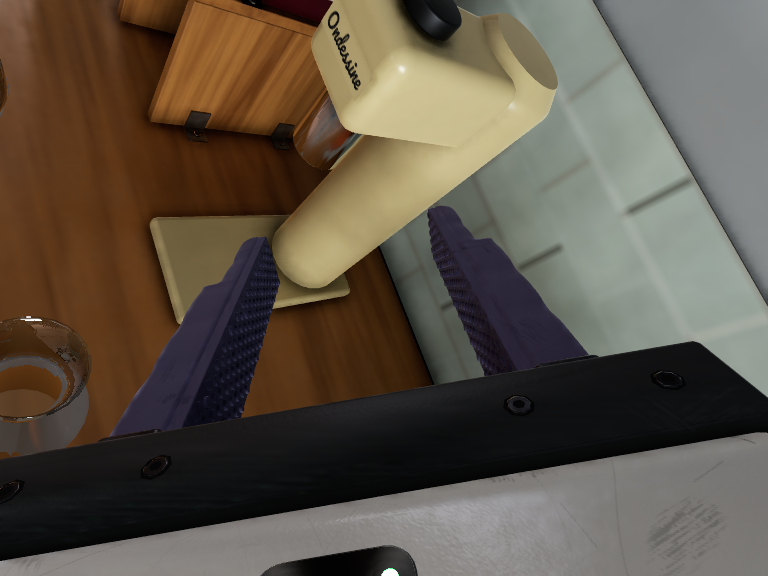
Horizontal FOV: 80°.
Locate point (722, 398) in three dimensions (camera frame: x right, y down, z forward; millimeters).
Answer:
(50, 16, 67)

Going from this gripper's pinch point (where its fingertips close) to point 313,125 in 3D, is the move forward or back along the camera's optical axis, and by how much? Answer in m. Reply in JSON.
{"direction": "forward", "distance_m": 0.168}

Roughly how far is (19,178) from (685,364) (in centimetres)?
62.9

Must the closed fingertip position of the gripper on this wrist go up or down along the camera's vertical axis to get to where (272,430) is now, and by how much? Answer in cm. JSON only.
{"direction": "down", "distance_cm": 4.3}

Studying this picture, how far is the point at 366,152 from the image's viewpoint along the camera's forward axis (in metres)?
0.478

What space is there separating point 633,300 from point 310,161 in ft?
1.282

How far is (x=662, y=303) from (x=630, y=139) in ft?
0.603

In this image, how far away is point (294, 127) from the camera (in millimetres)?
752

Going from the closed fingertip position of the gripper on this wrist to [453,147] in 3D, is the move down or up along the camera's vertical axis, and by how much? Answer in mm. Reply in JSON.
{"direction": "up", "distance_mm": 111}

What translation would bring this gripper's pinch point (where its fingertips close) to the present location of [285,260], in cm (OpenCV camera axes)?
(-12.0, -1.9, 41.2)

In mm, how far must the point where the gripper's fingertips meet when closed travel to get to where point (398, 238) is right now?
570

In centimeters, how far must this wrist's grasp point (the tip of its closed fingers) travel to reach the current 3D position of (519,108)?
25.4

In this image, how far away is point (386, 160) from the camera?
18.06 inches

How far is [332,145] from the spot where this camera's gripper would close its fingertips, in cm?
20.2

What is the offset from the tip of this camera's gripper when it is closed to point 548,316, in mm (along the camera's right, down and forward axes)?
(55, 26, -95)

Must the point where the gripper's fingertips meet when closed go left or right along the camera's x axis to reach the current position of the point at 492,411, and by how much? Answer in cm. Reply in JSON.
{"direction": "right", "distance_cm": 3.2}

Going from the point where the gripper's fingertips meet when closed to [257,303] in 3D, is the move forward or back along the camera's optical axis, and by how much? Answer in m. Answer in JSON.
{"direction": "back", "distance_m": 0.038}

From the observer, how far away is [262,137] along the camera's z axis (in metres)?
0.739

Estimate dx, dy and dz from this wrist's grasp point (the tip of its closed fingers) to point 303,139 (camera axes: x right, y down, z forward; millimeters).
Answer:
(-54, -108, 181)

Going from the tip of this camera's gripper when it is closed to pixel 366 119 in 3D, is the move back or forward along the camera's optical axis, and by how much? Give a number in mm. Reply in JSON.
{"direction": "forward", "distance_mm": 115}
